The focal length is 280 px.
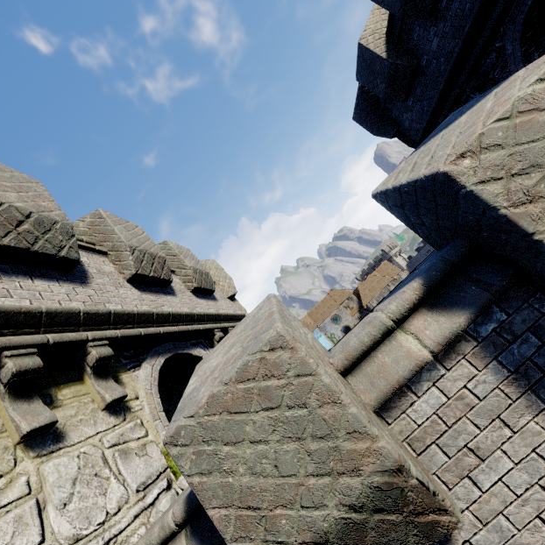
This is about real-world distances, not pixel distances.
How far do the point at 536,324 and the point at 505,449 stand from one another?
99cm

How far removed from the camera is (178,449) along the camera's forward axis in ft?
7.16

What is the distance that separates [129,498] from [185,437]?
5.62 feet

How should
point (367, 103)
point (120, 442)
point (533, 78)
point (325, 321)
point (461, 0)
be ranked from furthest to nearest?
point (325, 321) → point (367, 103) → point (461, 0) → point (120, 442) → point (533, 78)

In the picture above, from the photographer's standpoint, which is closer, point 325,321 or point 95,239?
point 95,239

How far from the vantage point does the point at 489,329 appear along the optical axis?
2.27m

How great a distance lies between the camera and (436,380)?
2.30 m

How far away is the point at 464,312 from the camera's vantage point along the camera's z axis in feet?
7.41

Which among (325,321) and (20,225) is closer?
(20,225)

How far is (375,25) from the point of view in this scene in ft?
26.3

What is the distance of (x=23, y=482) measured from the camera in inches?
97.5

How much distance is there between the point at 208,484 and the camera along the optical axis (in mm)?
2086

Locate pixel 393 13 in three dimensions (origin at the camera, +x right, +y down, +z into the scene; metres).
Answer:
(2.84, -6.05, 6.59)

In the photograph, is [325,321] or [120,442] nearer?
[120,442]

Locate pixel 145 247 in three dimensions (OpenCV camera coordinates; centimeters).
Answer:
(-289, -56, 634)

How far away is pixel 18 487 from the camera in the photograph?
243cm

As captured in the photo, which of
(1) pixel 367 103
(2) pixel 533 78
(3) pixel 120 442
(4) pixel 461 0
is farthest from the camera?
(1) pixel 367 103

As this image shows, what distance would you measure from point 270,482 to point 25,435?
2.40 meters

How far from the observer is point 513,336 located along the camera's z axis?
7.30ft

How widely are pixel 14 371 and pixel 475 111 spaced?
5037 mm

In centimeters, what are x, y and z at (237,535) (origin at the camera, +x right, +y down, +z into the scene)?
(-25, 187, 199)

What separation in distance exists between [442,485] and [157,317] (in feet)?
16.3

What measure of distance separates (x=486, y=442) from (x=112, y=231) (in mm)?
6597
